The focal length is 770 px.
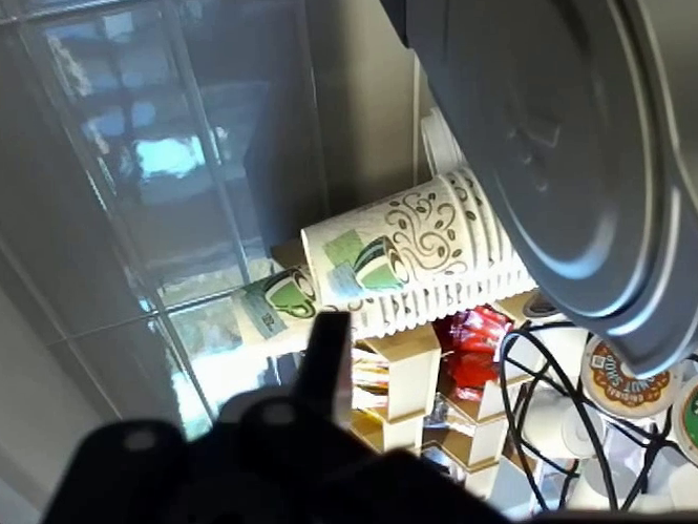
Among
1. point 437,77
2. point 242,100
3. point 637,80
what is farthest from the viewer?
point 242,100

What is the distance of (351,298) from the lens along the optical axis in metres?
0.584

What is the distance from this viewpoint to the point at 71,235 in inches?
31.08

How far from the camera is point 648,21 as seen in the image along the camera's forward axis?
147mm

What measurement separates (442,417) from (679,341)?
3.021ft

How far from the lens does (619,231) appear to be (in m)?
0.172

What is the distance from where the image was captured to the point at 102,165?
28.76 inches

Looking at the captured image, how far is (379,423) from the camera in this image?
0.901 metres

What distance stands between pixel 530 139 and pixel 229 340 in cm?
84.5

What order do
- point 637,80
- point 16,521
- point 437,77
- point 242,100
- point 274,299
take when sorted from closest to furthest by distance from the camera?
1. point 637,80
2. point 437,77
3. point 16,521
4. point 274,299
5. point 242,100

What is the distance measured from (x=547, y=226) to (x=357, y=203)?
66.8 centimetres

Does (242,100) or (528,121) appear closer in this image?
(528,121)

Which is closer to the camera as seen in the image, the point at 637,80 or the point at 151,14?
the point at 637,80

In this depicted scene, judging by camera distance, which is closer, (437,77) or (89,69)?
(437,77)

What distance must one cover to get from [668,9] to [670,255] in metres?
0.050

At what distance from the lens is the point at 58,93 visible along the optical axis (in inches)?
25.95

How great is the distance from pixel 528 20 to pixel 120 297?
764mm

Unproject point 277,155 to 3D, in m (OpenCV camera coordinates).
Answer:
(-0.071, -0.107, 0.784)

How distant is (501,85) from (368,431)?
77.0cm

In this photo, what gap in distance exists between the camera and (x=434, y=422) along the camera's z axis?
1.083m

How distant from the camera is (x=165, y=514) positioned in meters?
0.105

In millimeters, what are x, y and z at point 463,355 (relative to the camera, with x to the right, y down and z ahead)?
(132, 107, 876)

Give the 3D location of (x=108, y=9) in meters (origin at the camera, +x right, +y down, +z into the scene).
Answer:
(-0.185, -0.195, 0.612)
